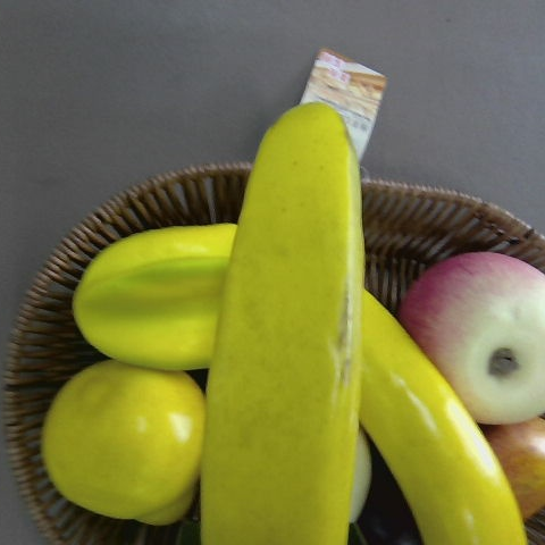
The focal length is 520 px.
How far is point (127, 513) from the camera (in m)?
0.222
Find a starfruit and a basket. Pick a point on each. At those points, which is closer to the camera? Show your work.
Starfruit: pixel (151, 295), depth ≈ 22.9 cm
Basket: pixel (50, 341), depth ≈ 25.9 cm
Comparison: 22.9 < 25.9
Closer to the camera: starfruit
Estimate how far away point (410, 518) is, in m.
0.241
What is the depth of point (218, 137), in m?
0.298
